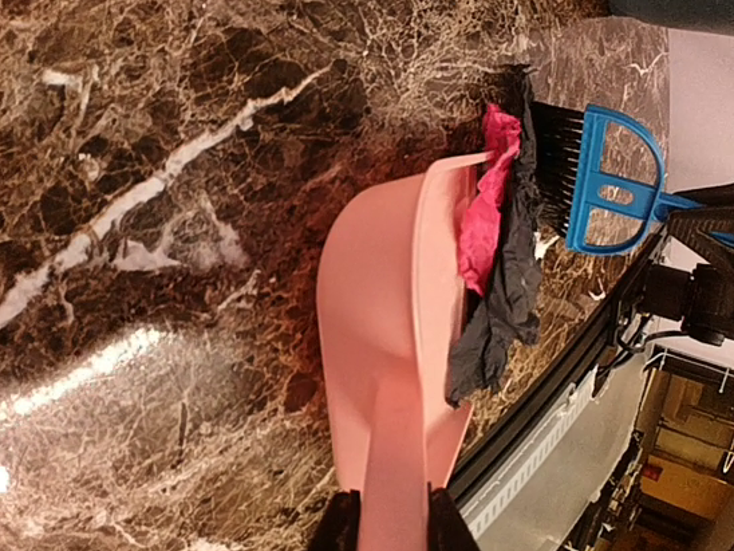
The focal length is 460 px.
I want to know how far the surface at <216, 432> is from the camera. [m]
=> 0.151
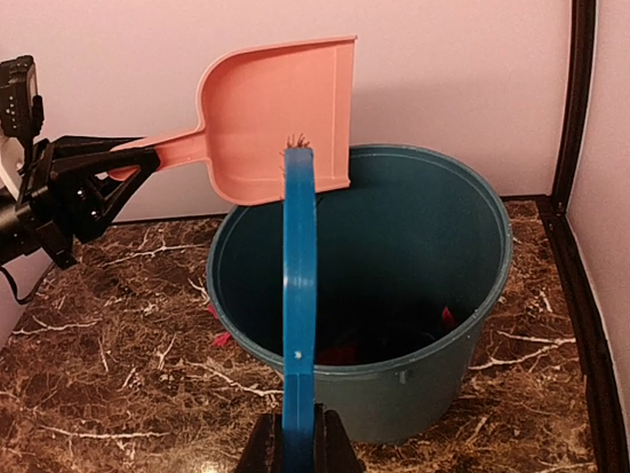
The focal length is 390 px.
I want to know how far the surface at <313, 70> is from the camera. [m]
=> 0.287
